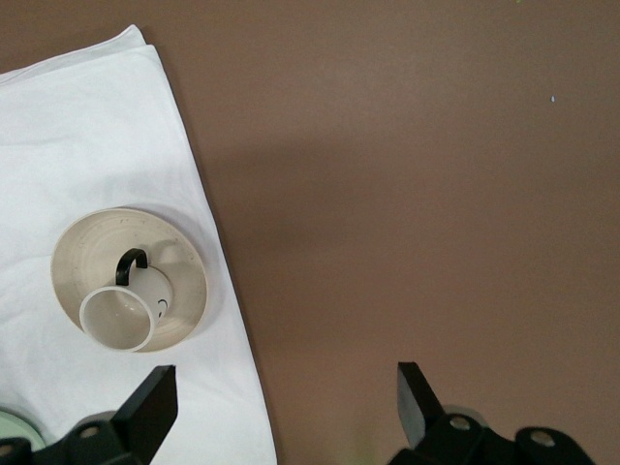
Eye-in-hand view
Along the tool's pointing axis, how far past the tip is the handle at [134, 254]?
332 mm
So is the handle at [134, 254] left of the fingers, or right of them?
Left
